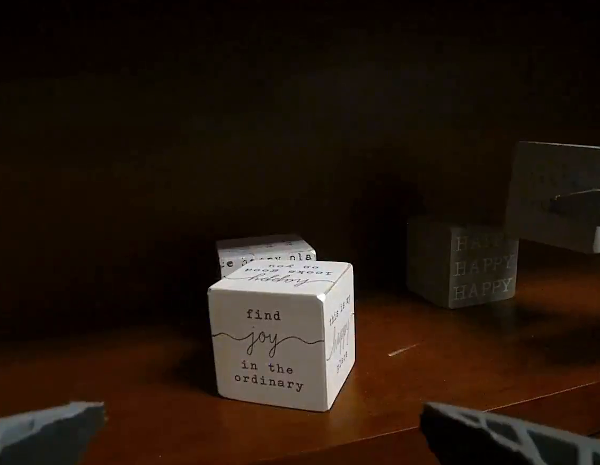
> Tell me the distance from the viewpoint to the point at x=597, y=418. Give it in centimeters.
Roughly 32.6 centimeters
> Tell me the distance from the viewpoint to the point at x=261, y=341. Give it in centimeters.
Roughly 31.4 centimeters
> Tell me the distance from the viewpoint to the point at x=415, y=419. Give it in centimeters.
Roughly 29.3 centimeters
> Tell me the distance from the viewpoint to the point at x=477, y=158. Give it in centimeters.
Roughly 61.4 centimeters
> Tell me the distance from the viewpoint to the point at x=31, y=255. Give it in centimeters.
Roughly 48.2 centimeters
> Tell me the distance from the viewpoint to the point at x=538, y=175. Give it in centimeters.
Roughly 40.5 centimeters
